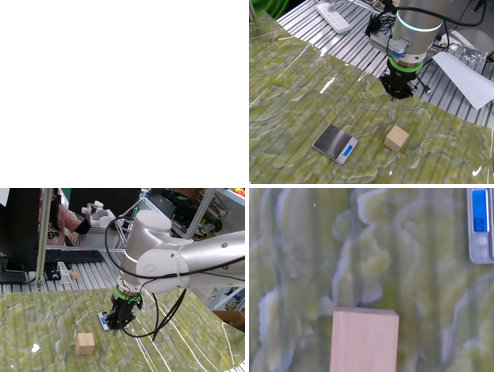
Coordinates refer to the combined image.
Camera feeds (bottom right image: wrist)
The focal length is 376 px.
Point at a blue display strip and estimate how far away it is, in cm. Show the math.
Position in the image: (479, 211)
Opposite edges: (479, 190), (479, 231)
Size in the image = 231 − 190 = 41 px
Actual size ≈ 4.2 cm
Distance from the camera = focal length × actual size ÷ size in the image = 376 × 4.2 ÷ 41 = 38.5 cm
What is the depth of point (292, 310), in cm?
39.5
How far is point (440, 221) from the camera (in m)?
0.395
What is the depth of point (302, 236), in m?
0.393
